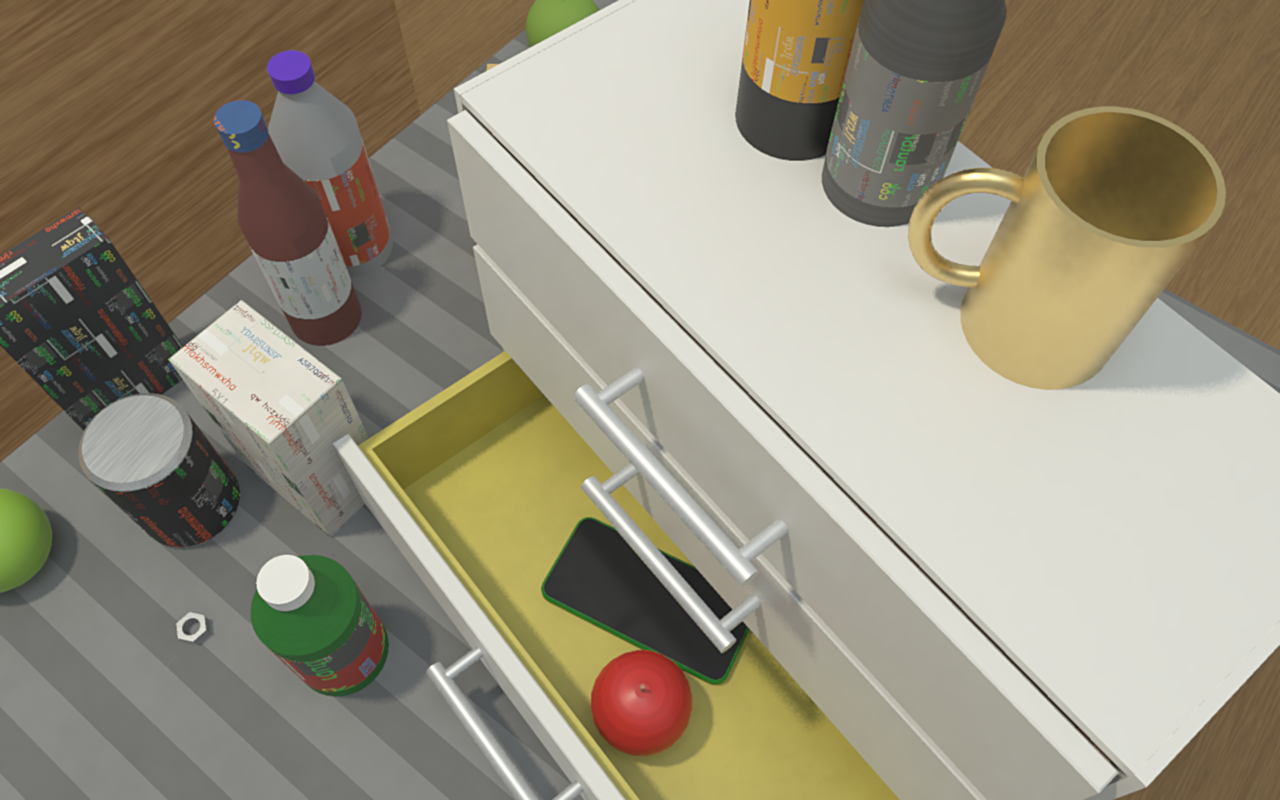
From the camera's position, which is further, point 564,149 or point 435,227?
point 435,227

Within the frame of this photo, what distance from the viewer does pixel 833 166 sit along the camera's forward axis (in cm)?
49.8

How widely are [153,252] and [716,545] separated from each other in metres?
1.065

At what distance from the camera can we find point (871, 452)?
0.446 m

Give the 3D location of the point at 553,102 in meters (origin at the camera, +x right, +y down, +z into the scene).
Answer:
(-0.046, -0.157, 0.546)

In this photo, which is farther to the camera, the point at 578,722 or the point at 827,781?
the point at 827,781

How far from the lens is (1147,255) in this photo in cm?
37.8

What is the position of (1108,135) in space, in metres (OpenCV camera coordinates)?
(0.189, -0.107, 0.417)

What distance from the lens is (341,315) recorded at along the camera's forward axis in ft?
2.755

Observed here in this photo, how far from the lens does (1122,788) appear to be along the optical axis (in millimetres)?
394

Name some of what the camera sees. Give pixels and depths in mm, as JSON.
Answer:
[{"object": "phone", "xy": [638, 600], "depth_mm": 739}, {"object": "nut", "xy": [188, 623], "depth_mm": 739}]

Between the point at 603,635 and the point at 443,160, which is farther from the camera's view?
the point at 443,160

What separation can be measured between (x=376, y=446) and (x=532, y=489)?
12.9cm

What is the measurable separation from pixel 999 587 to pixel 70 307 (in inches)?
24.77

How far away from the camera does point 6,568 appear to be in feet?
2.337

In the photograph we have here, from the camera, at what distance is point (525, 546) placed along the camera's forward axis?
0.767m

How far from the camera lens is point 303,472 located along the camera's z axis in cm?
69.3

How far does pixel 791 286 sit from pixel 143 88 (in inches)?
37.45
